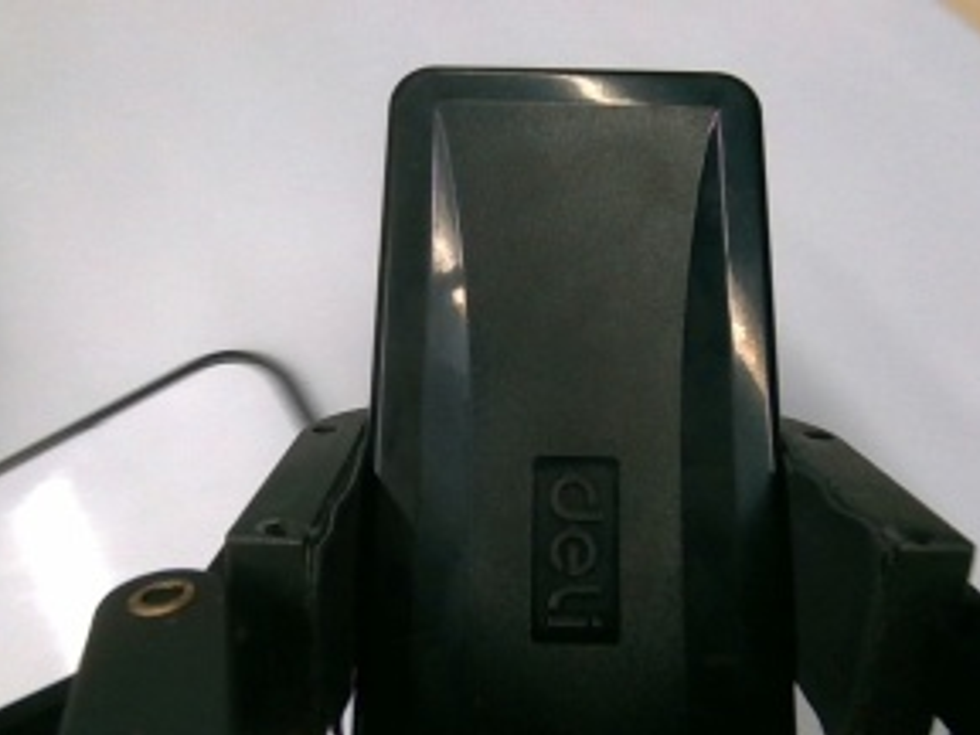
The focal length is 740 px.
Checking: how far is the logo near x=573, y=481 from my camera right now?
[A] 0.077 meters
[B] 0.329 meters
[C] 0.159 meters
[A] 0.077 meters
